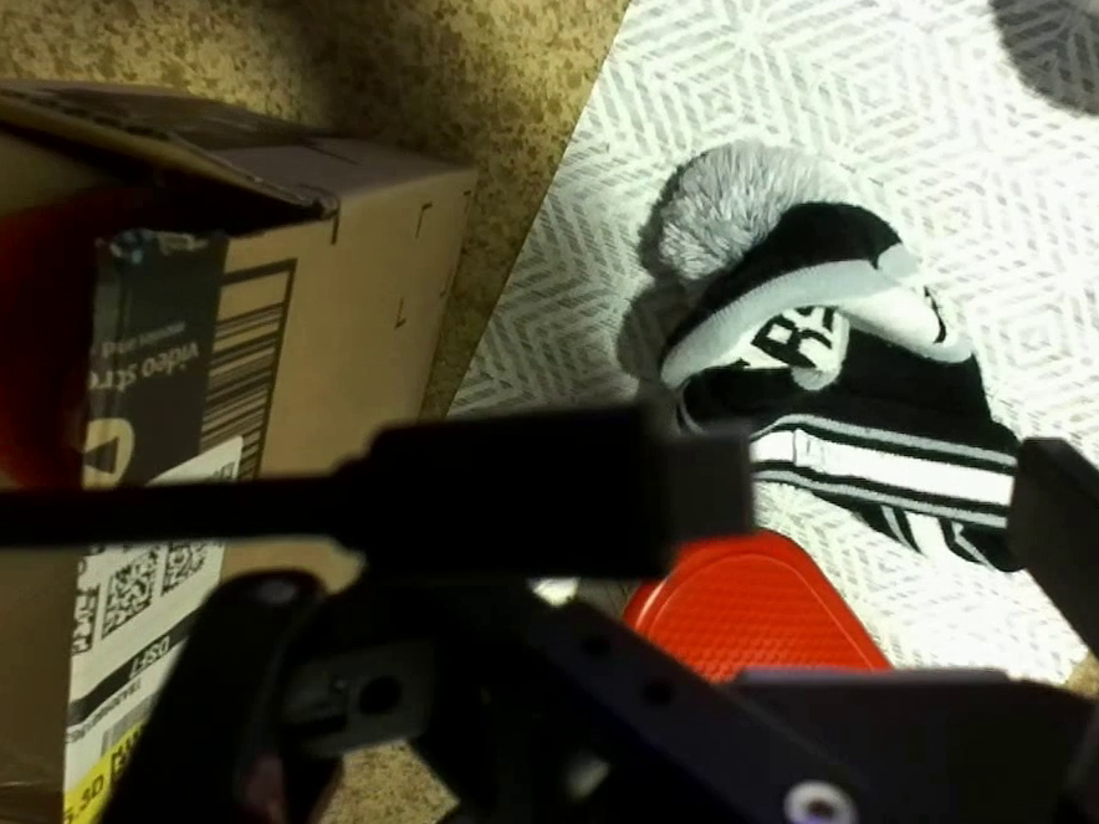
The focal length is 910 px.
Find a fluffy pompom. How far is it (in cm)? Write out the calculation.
Pixel: (747, 179)
Endpoints: (658, 248), (810, 156)
Size in the image = √((810 − 658)² + (248 − 156)²) = 178 px
Physical size ≈ 7.6 cm
Distance from the camera = focal length × physical size / size in the image = 910 × 7.6 / 178 = 38.9 cm
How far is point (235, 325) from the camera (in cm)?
23.2
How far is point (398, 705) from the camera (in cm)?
11.6
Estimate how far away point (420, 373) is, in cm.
43.9
